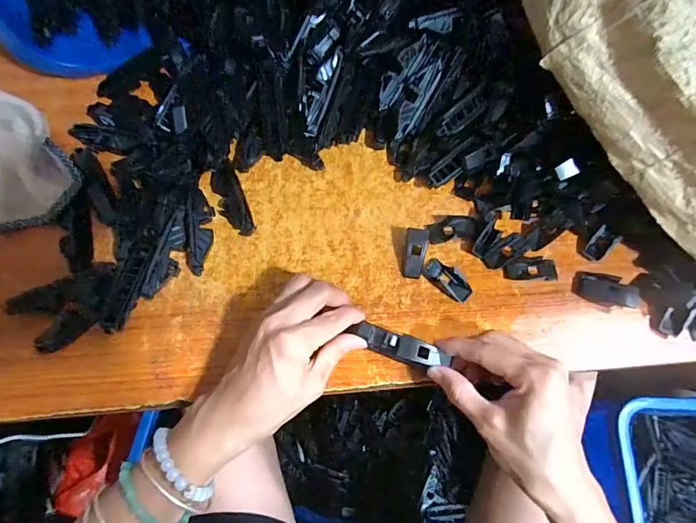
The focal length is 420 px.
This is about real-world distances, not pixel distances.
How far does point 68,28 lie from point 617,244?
0.54 meters

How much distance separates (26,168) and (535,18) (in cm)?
41.0

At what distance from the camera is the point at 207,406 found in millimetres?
279

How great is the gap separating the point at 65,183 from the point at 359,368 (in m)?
0.28

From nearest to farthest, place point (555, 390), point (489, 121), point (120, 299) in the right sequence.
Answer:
point (555, 390) → point (120, 299) → point (489, 121)

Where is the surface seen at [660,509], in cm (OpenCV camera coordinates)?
(50.0, 39.7, 66.6)

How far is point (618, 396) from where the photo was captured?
699mm

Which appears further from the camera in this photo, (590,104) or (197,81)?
(197,81)

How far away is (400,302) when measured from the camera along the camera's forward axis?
1.120 feet

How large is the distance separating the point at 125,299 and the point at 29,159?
0.453 feet

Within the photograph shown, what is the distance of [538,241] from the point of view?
14.06 inches

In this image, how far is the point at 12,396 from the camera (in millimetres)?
329

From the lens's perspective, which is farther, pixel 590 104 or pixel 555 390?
pixel 590 104

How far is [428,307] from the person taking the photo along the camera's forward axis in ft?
1.12

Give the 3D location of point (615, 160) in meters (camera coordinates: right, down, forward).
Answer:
(0.201, -0.076, 0.312)

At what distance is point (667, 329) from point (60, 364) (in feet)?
1.61

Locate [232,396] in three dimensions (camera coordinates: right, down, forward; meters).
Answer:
(-0.075, 0.088, 0.270)

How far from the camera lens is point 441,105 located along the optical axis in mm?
363

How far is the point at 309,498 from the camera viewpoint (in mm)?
661

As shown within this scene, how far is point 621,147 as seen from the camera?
305 millimetres

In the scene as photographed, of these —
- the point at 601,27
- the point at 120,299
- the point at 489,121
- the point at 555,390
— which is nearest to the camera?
the point at 555,390

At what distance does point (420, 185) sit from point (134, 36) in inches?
12.41

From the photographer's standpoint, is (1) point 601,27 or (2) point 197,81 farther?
(2) point 197,81
